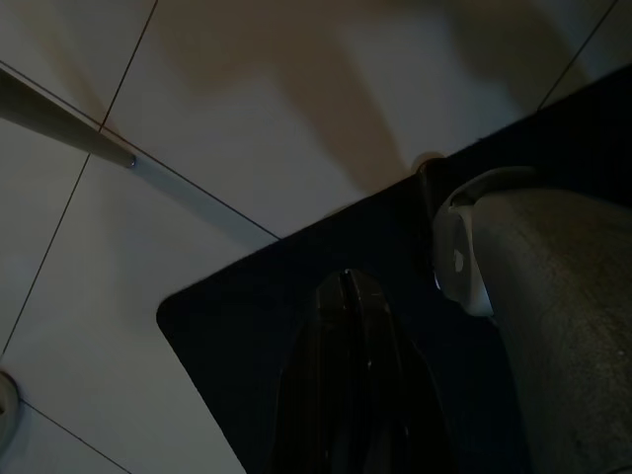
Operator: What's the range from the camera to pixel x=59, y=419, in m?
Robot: 0.739 m
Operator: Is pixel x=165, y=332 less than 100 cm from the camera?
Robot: Yes
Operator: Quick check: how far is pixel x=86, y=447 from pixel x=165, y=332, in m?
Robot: 0.298 m
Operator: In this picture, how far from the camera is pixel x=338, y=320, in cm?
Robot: 8.0 cm
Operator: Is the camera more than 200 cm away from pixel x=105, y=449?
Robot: No
